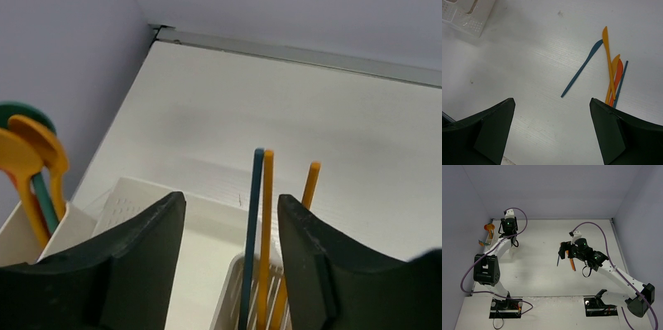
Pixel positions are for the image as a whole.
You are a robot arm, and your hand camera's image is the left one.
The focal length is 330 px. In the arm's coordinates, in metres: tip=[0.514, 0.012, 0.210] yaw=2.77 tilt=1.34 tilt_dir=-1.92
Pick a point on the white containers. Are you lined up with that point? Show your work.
White containers: pixel (226, 295)
Going straight down, the gripper lands at: (260, 263)
Error right in the image ≈ -0.011 m
Error up in the image ≈ -0.036 m
Image right, in the arm's axes = (cos(yaw), sin(yaw)) = (cos(2.77), sin(2.77)) = (-0.932, 0.363)
Image up, in the arm's axes = (-sin(yaw), cos(yaw)) = (-0.363, -0.932)
Move = error right × image right + error up × image up = -0.011 × (-0.932, 0.363) + (-0.036) × (-0.363, -0.932) = (0.023, 0.030) m
New position = tip + move = (0.514, 0.012) + (0.023, 0.030) = (0.537, 0.042) m
Distance to move = √(0.023² + 0.030²) = 0.038 m
Lined up (within 0.02 m)? 0.038 ≥ 0.02, so no
